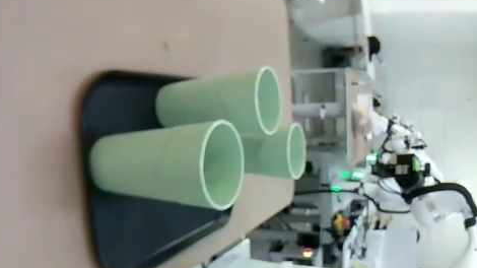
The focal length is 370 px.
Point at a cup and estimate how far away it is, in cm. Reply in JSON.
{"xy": [188, 164], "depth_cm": 32.5}
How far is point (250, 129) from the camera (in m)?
0.449
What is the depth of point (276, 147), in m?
0.537
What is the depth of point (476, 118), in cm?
422.1
